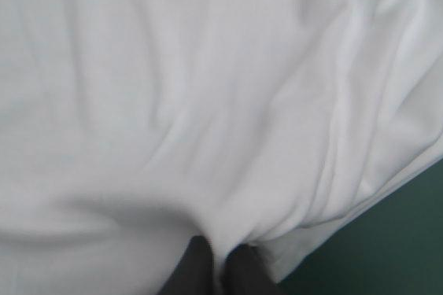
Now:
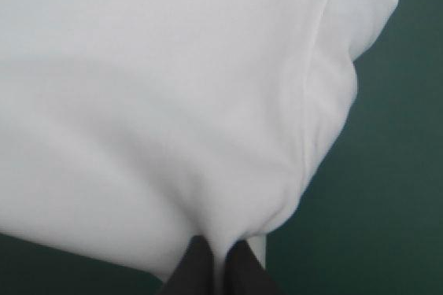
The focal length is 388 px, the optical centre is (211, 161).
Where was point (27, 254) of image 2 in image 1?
out of view
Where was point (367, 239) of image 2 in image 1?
out of view
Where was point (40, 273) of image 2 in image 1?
out of view
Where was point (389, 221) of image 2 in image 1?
out of view
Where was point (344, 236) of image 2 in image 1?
out of view
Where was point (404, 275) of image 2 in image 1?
out of view
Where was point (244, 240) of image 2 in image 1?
on the gripper
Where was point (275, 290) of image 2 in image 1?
on the gripper
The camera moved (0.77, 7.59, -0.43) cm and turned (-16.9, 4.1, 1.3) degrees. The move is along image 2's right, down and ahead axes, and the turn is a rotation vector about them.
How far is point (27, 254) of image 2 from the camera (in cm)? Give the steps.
Same point in image 1: out of view, so can't triangulate
Depth ≈ 25.7 cm
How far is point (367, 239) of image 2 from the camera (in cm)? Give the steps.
Same point in image 1: out of view, so can't triangulate
Depth ≈ 22.6 cm
